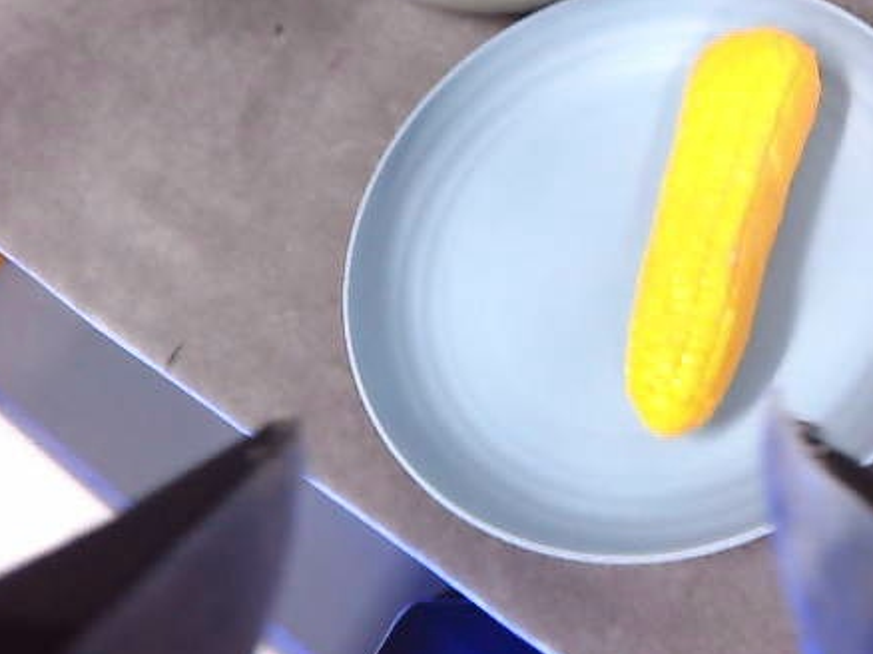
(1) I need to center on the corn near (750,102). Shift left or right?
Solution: right
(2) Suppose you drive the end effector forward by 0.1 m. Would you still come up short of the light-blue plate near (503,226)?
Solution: yes
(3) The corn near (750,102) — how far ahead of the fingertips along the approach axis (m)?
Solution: about 0.153 m
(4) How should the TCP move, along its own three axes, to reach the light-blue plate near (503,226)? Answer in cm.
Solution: left 1.2 cm, down 3.2 cm and forward 19.3 cm
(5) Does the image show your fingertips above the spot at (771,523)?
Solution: yes
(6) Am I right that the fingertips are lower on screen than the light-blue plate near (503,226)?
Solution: yes
